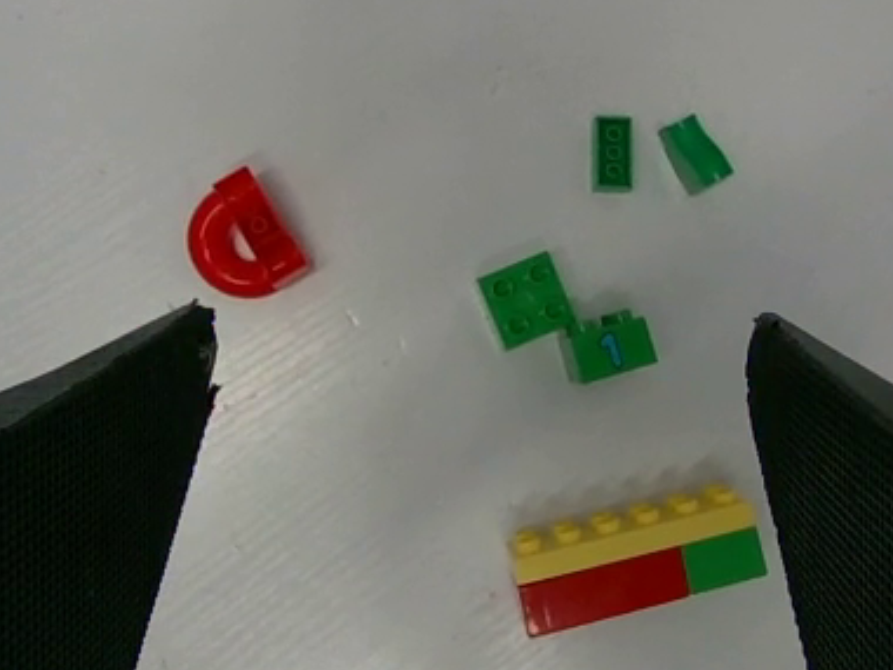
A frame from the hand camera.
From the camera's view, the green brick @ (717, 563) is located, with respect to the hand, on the right.
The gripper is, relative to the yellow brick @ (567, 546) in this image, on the left.
